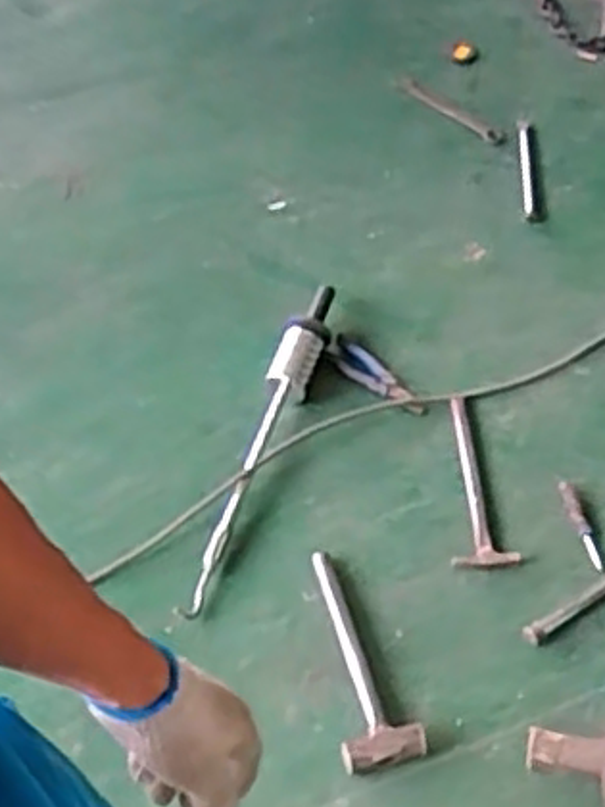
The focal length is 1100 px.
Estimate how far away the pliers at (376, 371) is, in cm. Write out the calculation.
Opposite edges: (331, 344), (423, 413)
Physical size across the view ≈ 19.0 cm
Apparent size = sqrt((423 - 331)^2 + (413 - 344)^2) = 115 px
Distance from the camera = focal length * physical size / apparent size = 1100 * 19.0 / 115 = 181.7 cm
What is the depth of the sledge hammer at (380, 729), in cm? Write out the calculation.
Opposite edges: (323, 552), (360, 777)
Physical size across the view ≈ 31.5 cm
Apparent size = sqrt((360 - 323)^2 + (777 - 552)^2) = 228 px
Distance from the camera = focal length * physical size / apparent size = 1100 * 31.5 / 228 = 152.0 cm
